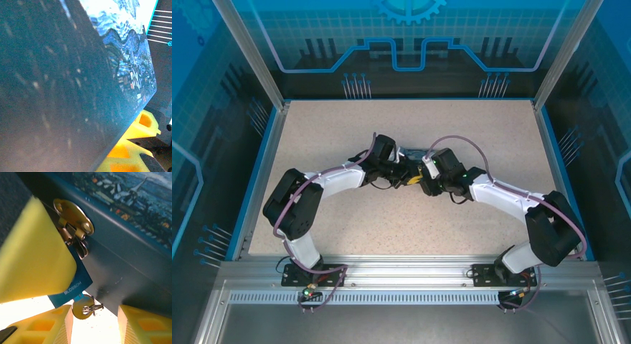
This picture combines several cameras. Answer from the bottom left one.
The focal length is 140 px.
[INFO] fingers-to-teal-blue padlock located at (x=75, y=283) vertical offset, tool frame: 2.8 cm up.
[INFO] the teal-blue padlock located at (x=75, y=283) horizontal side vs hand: Left.
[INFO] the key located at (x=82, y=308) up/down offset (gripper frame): 0.8 cm up.
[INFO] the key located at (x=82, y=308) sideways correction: 0.8 cm left.
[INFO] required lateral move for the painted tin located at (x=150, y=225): Right.
